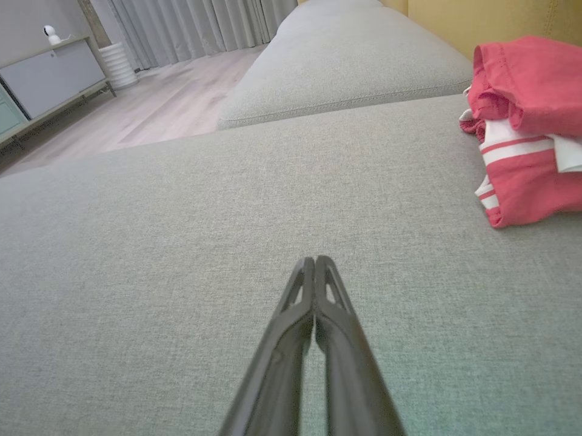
how far away is the spot at pixel <274, 23> from the camera in this shot
Use inches. Digits only.
Answer:
129.7
If you measured straight from the spot at pixel <274, 23> to the spot at pixel <51, 159> with a ruler, what would you get? Use inches. Digits only.
Answer:
101.2
How far would I have to move to get from the spot at pixel <308, 237> to the spot at pixel <20, 134> in a straight line? Use inches. Digits only.
Answer:
116.6
